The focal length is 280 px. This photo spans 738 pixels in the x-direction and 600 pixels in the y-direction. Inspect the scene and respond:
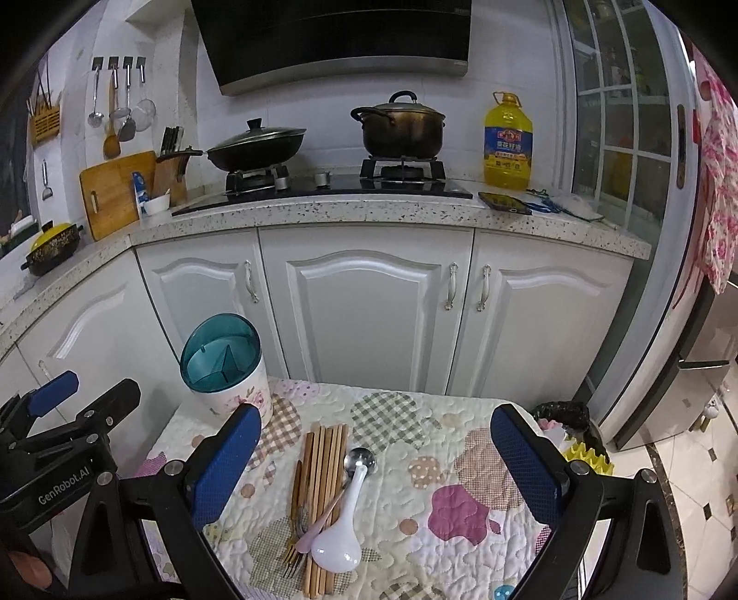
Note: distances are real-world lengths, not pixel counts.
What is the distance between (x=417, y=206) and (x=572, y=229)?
319 millimetres

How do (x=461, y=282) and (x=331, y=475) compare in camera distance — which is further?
(x=461, y=282)

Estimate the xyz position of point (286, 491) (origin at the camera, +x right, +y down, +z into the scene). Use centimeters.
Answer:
(-10.8, 20.6, 30.3)

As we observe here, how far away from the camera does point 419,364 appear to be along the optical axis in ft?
2.338

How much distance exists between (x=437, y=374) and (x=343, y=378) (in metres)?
0.255

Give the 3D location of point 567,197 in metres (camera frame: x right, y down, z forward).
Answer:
(0.498, -0.331, 0.544)

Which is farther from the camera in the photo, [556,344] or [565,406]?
[565,406]

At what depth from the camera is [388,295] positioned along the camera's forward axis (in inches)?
23.91

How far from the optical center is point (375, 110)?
52.7cm

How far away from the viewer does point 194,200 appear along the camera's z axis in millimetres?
882

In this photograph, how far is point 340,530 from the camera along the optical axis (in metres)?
0.254

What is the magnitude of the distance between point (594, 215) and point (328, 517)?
79.0 cm

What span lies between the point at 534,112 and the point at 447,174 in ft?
1.509

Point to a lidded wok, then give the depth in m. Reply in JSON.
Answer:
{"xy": [256, 147], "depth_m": 0.629}

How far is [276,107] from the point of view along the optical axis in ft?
2.669

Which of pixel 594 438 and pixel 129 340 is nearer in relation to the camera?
pixel 594 438

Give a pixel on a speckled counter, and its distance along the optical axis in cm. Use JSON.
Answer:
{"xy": [369, 213], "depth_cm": 48.4}

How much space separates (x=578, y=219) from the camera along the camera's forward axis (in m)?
0.471

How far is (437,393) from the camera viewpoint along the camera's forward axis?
2.513 feet
